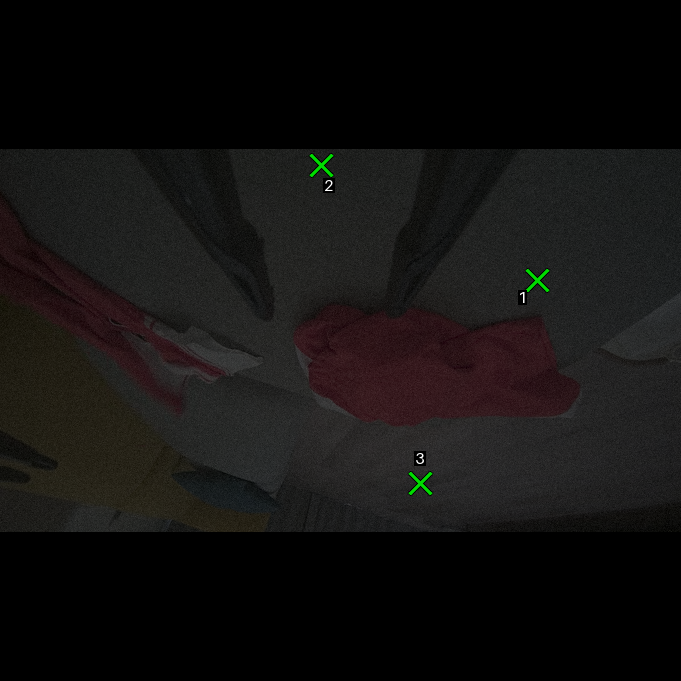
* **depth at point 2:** 17.2 centimeters.
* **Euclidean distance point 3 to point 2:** 213.4 centimeters.
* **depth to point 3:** 193.6 centimeters.
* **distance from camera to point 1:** 20.3 centimeters.
